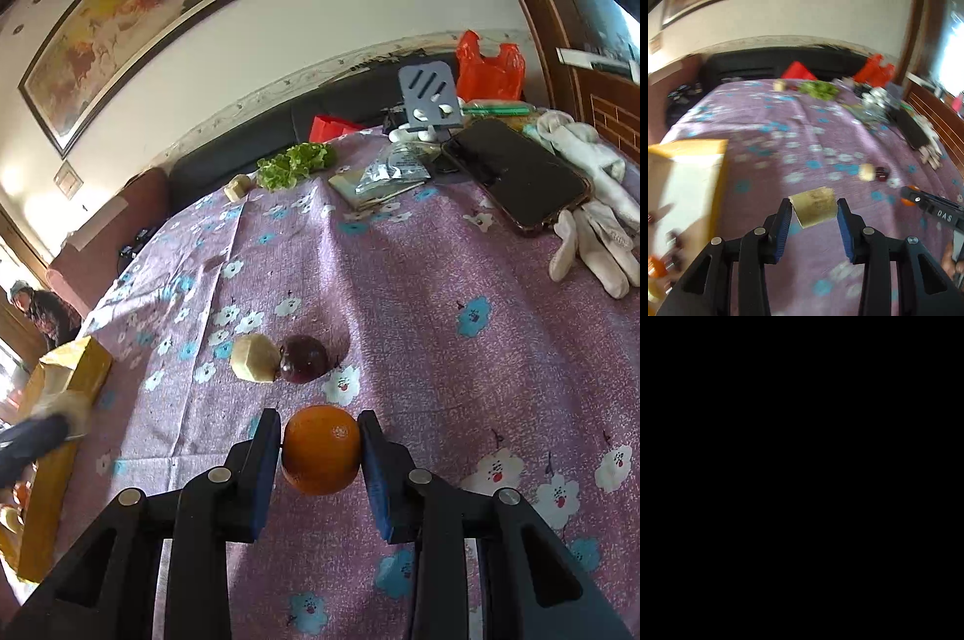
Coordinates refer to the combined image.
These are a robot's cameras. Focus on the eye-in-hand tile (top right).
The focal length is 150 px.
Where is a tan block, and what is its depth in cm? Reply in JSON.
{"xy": [814, 209], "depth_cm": 10.8}
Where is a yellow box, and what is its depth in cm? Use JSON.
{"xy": [686, 148], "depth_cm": 20.4}
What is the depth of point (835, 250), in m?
0.169
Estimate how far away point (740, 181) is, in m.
0.220
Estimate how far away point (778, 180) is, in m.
0.232
